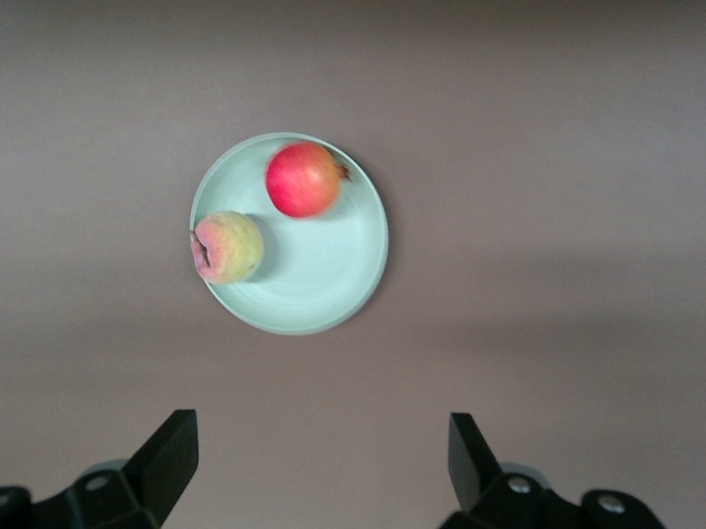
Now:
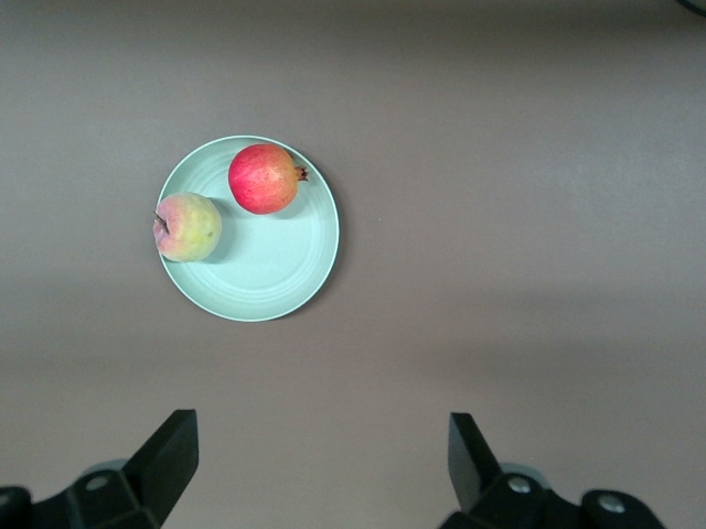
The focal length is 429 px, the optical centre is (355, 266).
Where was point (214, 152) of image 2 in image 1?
[248, 155]
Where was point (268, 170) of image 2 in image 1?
[307, 171]
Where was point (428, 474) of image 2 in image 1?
hidden
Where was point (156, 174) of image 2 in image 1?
[189, 183]
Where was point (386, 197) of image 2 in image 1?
[437, 190]
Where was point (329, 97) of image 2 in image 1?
[368, 84]
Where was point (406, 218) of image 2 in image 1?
[461, 212]
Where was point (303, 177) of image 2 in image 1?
[345, 176]
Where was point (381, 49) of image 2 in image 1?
[423, 23]
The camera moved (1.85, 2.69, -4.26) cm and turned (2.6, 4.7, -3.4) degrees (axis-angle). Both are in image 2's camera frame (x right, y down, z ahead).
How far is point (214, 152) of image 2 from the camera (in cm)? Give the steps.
In image 1: (248, 155)
Lens distortion: small
Corrected for the turn = (248, 155) rotated by (-2.6, -4.7, 3.4) degrees = (218, 166)
Shift in y = 166 − 152 = 14 px
Pixels from centre = 166 − 266 = -100 px
Depth = (focal length × move down − pixels from centre × move ahead) ÷ shift = (429 × 2.69 − (-100) × (-4.26)) ÷ 14 = (1154.01 − 426) ÷ 14 = 728.01 ÷ 14 = 52.0 cm
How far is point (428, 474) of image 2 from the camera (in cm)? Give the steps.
In image 1: hidden, so can't triangulate
Estimated depth ≈ 57.5 cm
